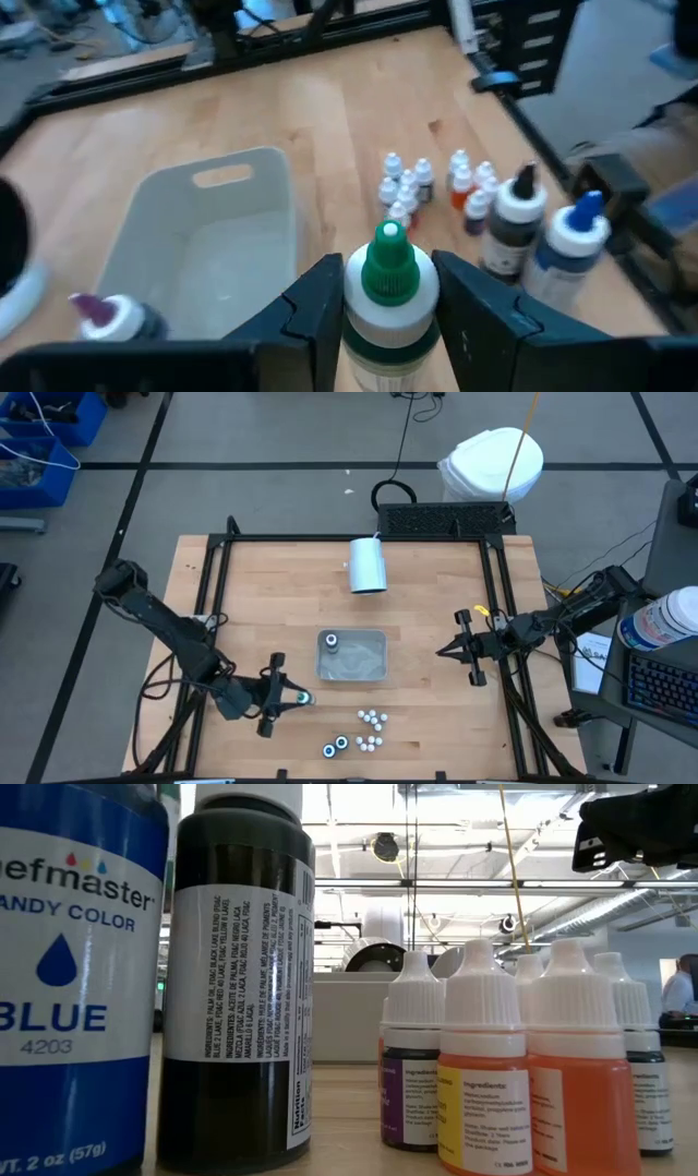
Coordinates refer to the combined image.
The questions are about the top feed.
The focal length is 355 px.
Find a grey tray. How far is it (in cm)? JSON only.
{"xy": [236, 245], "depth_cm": 35.0}
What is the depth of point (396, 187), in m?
0.314
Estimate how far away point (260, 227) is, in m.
0.360
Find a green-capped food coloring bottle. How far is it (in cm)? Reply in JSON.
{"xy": [390, 285], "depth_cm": 8.4}
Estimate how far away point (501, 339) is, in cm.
6.5
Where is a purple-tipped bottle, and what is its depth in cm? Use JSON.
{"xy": [109, 316], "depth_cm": 19.8}
